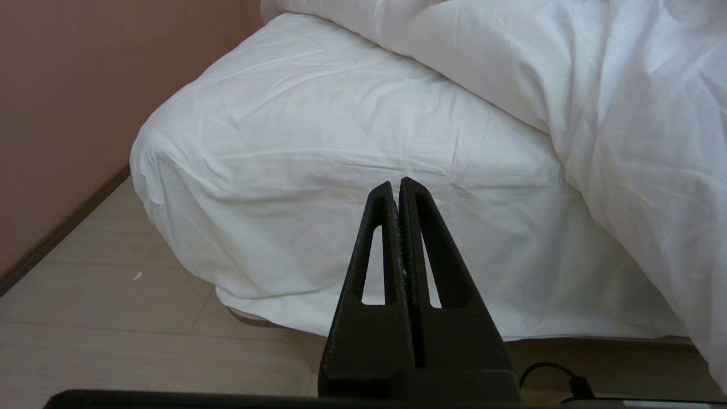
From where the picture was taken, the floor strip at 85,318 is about 35.4in away.
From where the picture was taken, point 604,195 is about 12.5in away.
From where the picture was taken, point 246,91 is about 18.7in away.
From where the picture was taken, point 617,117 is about 11.6in away.
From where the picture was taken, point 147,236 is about 43.9in away.
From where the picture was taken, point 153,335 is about 33.6in away.
